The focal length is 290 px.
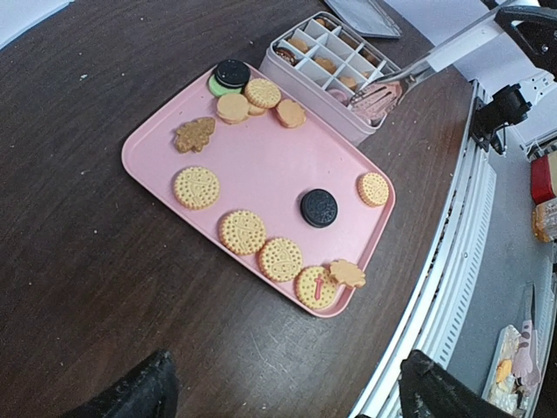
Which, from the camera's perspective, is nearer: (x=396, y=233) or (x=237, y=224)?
(x=237, y=224)

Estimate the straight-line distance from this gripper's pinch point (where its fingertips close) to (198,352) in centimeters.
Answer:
20.5

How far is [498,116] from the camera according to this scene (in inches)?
20.93

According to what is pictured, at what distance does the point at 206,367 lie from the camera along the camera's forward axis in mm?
259

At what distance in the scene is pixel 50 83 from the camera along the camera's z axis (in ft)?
0.878

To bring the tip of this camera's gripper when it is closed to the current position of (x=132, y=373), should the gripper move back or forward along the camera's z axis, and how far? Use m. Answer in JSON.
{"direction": "back", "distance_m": 0.021}

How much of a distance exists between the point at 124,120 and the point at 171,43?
0.149 m

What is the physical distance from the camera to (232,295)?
0.952 ft

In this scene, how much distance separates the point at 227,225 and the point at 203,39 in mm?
288

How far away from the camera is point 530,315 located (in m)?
0.458

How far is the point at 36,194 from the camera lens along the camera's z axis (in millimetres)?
236

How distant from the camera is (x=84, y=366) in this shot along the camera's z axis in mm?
214

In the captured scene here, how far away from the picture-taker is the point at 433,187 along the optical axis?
45.3 cm

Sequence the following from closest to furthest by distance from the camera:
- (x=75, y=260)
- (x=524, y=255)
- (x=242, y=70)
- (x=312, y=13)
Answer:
(x=75, y=260), (x=242, y=70), (x=312, y=13), (x=524, y=255)

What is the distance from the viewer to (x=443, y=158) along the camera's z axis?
0.489 m

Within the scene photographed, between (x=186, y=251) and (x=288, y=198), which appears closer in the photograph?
(x=186, y=251)

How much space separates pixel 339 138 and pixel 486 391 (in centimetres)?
49.8

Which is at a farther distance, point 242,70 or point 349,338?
point 242,70

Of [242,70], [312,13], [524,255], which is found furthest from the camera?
[524,255]

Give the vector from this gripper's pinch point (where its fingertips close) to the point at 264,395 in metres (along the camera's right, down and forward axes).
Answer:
(-0.024, 0.134, 0.177)

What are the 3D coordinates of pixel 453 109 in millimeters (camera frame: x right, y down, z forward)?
(386, -250, 569)

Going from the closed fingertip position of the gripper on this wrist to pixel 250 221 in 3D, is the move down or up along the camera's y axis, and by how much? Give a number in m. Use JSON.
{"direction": "up", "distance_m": 0.049}

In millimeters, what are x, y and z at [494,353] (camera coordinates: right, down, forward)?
(389, 252, 412)

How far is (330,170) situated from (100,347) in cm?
33.7

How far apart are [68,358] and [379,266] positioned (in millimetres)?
376

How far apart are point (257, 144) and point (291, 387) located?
28.1 cm

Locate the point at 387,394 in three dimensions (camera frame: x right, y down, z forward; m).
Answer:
(0.132, 0.228, 0.319)
